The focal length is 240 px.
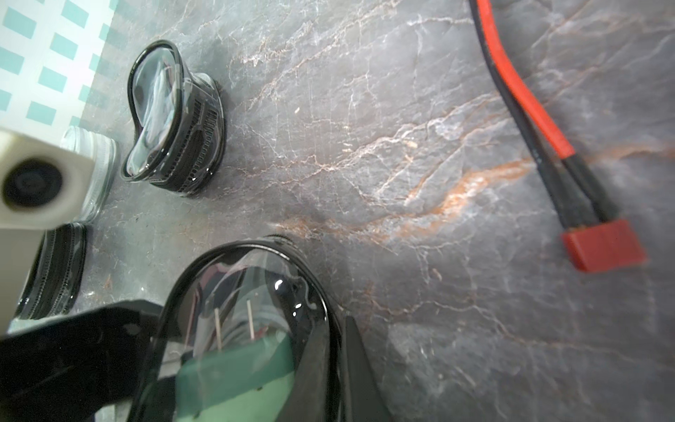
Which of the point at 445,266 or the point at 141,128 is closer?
the point at 445,266

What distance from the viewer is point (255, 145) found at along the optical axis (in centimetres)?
15.6

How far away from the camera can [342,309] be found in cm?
10.6

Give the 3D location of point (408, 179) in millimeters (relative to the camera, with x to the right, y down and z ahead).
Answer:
(33, -10, 101)

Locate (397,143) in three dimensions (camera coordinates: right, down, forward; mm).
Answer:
(29, -26, 106)

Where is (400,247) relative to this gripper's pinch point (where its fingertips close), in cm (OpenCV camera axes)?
(2.8, -3.4, 0.3)

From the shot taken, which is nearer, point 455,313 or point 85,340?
point 455,313

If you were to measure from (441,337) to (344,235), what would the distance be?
2.09 inches

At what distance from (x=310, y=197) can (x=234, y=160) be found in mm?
74

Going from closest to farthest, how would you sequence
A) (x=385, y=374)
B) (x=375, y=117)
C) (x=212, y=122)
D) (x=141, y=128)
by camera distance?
(x=385, y=374) → (x=375, y=117) → (x=212, y=122) → (x=141, y=128)

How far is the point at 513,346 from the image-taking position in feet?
0.246

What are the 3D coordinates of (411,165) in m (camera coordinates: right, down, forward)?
(0.034, -0.015, 0.101)

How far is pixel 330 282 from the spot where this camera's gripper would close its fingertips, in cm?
2.3

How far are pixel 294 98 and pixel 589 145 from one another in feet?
0.436

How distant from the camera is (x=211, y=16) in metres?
0.219

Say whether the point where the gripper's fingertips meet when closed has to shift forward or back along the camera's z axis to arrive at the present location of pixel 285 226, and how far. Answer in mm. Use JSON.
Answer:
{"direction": "forward", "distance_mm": 36}

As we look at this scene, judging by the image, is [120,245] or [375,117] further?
[120,245]

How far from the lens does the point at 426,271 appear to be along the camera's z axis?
9.1 cm

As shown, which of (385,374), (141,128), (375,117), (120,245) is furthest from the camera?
(120,245)

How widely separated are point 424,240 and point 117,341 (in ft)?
0.528

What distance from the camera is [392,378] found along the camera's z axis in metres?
0.091

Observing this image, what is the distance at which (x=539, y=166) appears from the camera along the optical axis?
75 millimetres

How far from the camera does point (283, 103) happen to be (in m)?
0.149

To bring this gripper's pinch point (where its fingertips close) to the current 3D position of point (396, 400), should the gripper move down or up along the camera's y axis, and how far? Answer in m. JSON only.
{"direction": "down", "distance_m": 0.018}

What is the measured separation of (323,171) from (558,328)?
10.3cm

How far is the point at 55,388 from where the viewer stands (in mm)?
99

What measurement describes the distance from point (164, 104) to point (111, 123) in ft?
0.838
